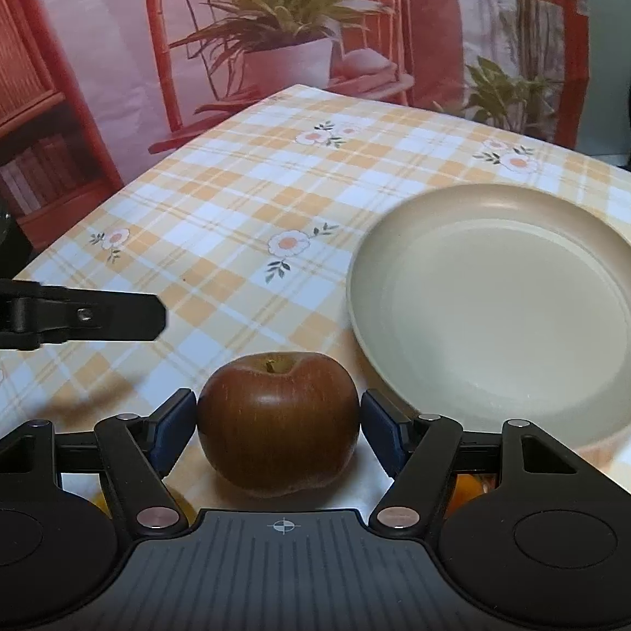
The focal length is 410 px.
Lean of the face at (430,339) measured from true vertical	89 degrees
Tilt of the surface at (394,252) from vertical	54 degrees
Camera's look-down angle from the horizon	49 degrees
